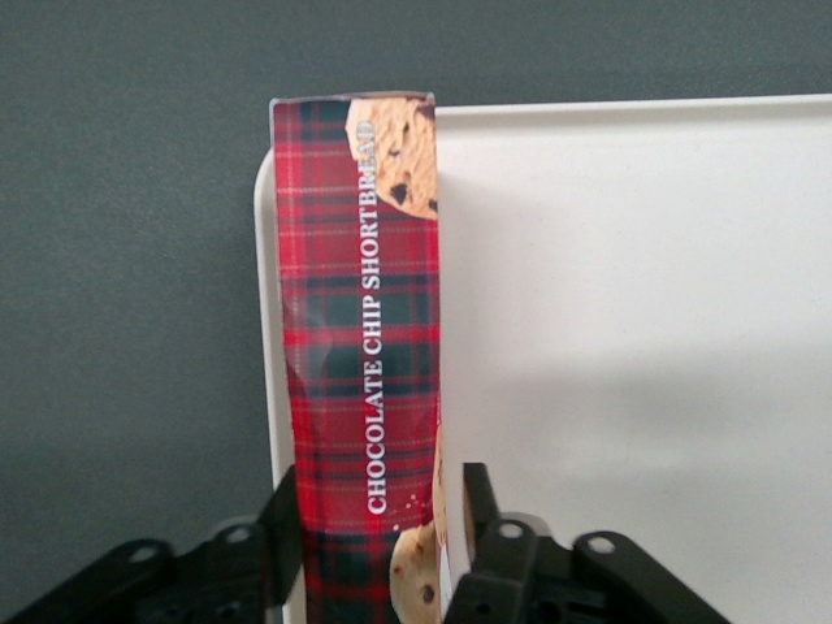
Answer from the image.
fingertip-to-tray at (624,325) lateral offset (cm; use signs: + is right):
9.8
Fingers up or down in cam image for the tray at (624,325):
up
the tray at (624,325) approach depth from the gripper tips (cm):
5.3
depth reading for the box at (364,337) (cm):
11.5
